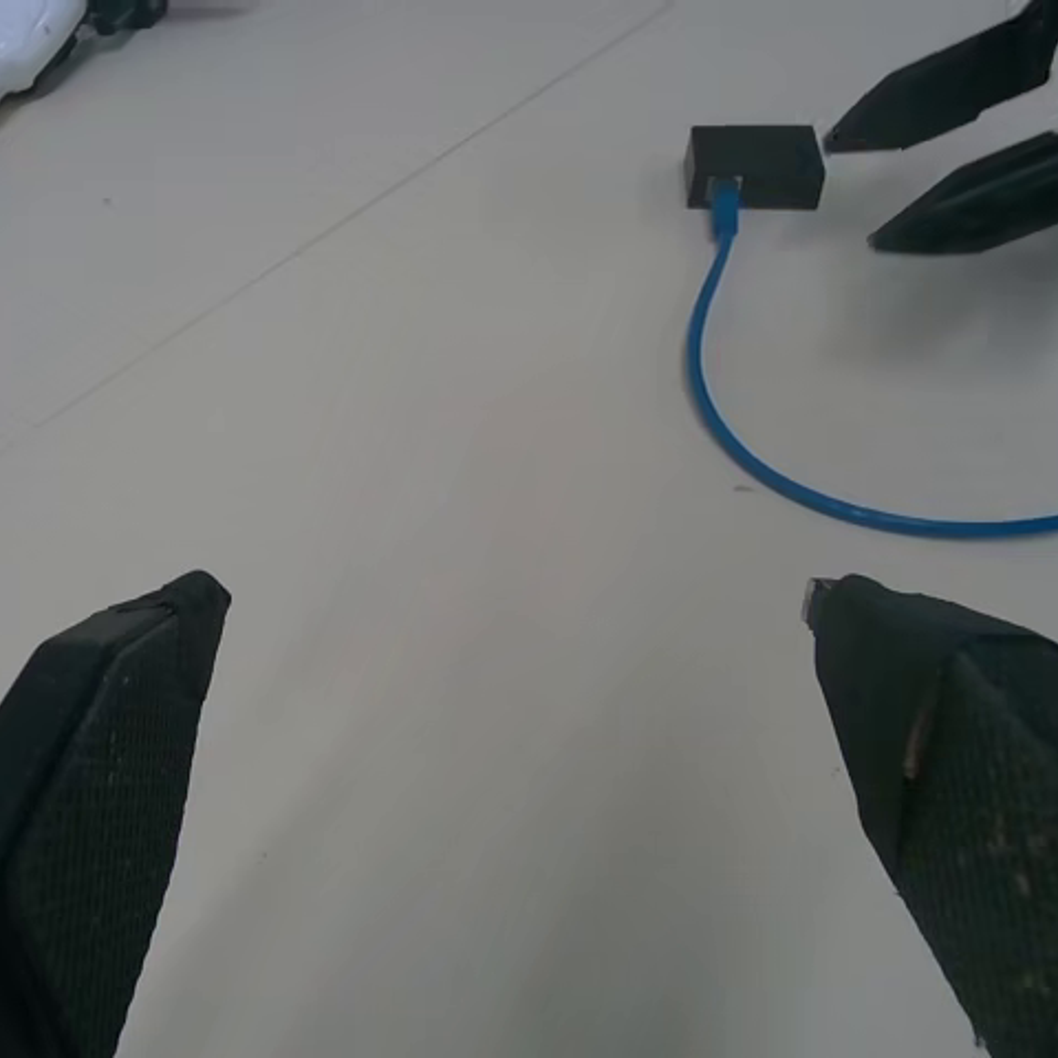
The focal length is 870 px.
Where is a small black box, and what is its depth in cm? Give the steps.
Location: (752, 164)
Opposite edges: (684, 168), (823, 168)
Size in the image = 823 − 684 = 139 px
Real size ≈ 5.2 cm
Depth = focal length × real size / size in the image = 870 × 5.2 / 139 = 32.5 cm
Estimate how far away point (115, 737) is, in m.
0.071
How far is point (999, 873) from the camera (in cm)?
6.6
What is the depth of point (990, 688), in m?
0.068
